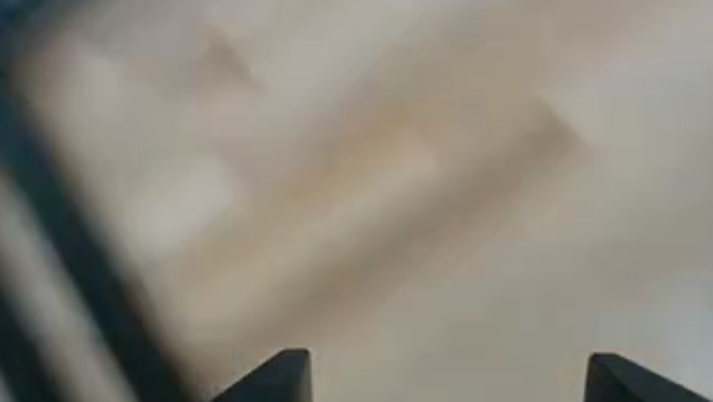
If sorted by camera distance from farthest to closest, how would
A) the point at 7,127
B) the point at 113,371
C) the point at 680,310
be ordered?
1. the point at 7,127
2. the point at 113,371
3. the point at 680,310

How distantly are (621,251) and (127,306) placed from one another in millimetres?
231

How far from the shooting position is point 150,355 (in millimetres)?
350

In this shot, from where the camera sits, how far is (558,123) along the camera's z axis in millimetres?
318

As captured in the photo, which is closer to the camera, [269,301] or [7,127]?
[269,301]

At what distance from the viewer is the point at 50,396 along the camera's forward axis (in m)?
0.359

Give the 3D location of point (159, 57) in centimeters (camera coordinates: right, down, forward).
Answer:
(-9.8, -7.1, 37.5)

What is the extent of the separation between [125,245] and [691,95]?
269 mm

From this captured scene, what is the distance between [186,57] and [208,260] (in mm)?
102

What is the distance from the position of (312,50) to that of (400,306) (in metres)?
0.128

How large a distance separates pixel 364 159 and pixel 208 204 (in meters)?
0.079

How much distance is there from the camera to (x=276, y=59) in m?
0.358

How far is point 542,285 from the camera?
308mm

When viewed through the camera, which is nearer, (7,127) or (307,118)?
(307,118)

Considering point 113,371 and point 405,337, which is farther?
point 113,371

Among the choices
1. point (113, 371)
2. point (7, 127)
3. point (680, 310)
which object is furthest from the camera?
point (7, 127)

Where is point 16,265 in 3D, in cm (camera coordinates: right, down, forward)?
(-17.3, 3.3, 37.6)

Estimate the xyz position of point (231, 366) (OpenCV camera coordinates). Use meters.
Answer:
(-0.058, 0.077, 0.338)

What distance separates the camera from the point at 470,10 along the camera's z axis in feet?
1.105

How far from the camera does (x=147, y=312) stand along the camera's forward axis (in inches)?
13.92

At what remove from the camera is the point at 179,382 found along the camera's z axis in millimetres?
343

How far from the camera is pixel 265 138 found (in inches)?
13.89

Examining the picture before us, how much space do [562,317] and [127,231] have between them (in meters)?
0.211
